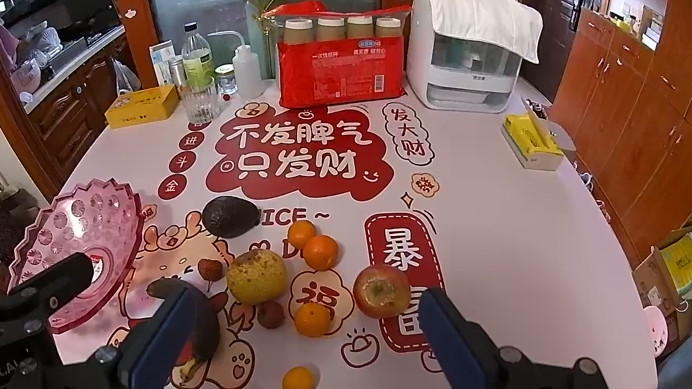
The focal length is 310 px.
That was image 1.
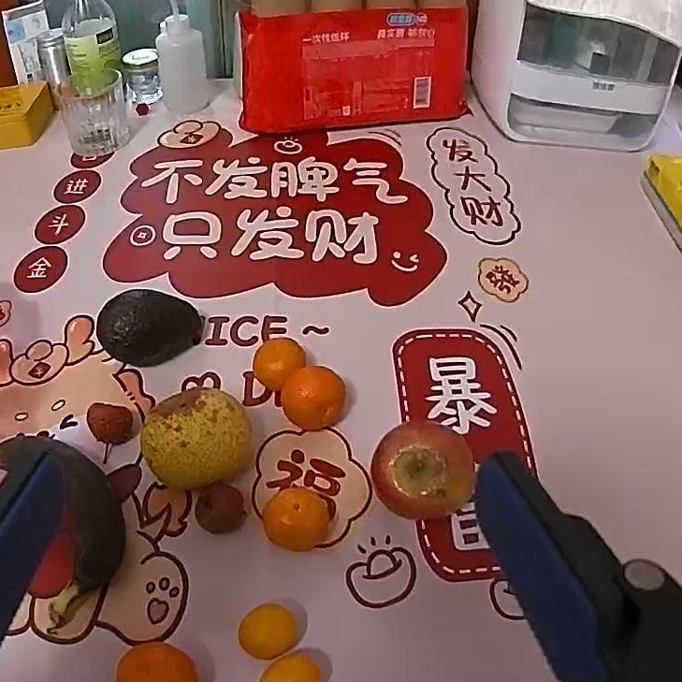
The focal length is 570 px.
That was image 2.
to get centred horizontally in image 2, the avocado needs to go right.
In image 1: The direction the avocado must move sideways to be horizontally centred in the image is right.
